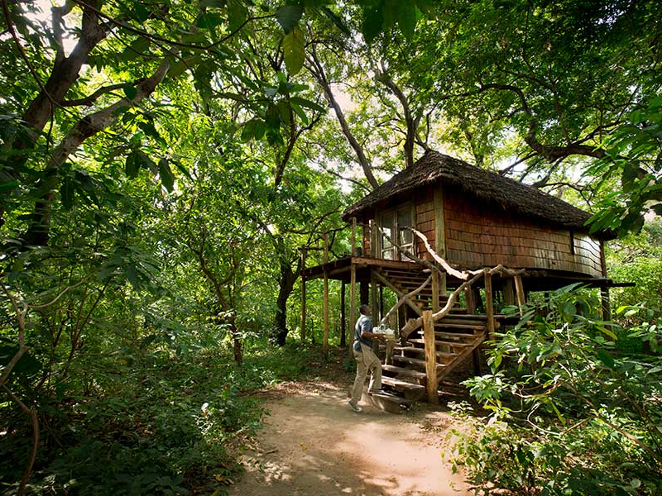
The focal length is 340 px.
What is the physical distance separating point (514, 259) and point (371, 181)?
690cm

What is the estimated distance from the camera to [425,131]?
17.5m

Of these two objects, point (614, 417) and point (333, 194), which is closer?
point (614, 417)

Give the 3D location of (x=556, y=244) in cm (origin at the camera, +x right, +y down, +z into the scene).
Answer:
(799, -13, 1194)

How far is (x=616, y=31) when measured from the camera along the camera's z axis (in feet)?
14.0

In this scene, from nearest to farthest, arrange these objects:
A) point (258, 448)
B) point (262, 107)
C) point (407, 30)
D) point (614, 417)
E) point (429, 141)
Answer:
1. point (407, 30)
2. point (262, 107)
3. point (614, 417)
4. point (258, 448)
5. point (429, 141)

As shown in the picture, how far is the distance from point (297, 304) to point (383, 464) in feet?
48.9

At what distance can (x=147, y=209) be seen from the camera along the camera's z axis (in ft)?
16.6

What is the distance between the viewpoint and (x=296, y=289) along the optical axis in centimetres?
1715

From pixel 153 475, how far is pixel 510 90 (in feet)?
30.6

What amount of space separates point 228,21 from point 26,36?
1584mm

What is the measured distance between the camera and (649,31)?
13.5 ft

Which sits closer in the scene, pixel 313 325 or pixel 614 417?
pixel 614 417

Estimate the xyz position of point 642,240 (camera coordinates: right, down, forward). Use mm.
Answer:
(19930, -453, 21396)

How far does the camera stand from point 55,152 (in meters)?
3.05

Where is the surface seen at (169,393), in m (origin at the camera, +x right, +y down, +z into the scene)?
(-2.39, 2.15, 5.17)

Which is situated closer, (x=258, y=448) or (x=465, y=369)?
(x=258, y=448)

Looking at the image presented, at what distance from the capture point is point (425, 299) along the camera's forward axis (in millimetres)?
10511

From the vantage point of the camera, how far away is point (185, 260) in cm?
786

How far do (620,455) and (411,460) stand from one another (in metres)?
2.07

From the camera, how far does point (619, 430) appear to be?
2574 mm

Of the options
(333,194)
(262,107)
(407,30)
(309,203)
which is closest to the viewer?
(407,30)

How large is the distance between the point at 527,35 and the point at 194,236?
7.24m
